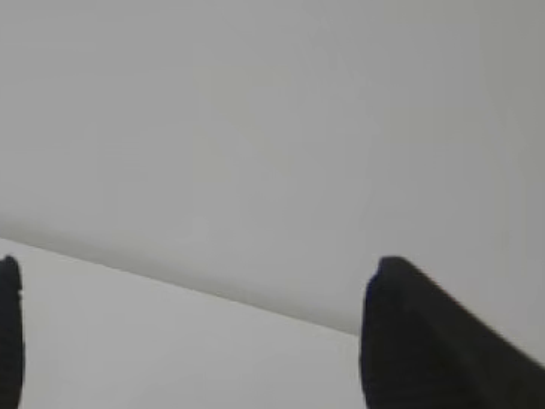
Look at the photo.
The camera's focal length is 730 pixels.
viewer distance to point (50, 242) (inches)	22
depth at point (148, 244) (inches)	21
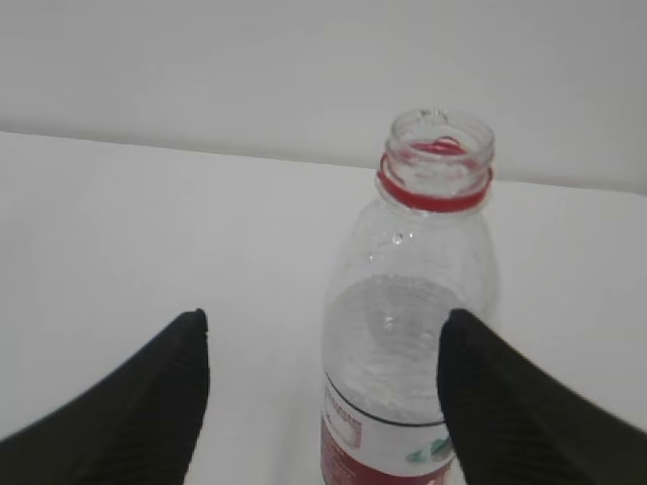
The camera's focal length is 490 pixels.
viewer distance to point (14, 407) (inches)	12
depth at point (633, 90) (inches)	17
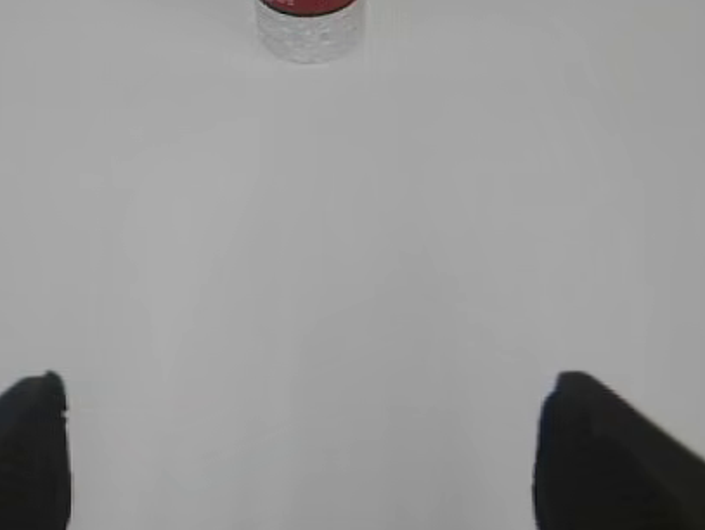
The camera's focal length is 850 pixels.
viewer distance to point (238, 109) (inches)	18
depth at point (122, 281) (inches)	16
